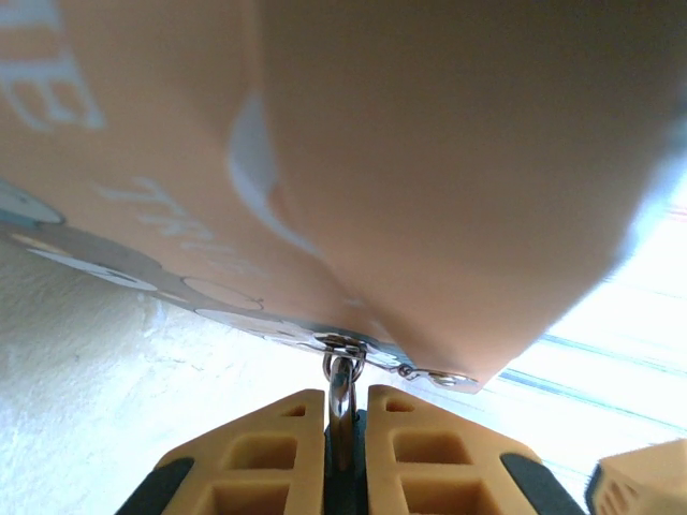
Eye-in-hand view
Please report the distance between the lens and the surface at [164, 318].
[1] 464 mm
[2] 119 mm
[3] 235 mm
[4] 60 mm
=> 2
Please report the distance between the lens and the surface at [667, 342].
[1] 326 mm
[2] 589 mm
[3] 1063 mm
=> 2
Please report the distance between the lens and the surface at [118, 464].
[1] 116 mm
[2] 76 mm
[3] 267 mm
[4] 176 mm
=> 1
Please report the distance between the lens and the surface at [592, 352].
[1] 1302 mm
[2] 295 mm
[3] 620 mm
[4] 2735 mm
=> 3
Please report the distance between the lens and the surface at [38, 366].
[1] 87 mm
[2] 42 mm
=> 1
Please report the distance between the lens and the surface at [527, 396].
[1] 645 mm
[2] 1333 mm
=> 1
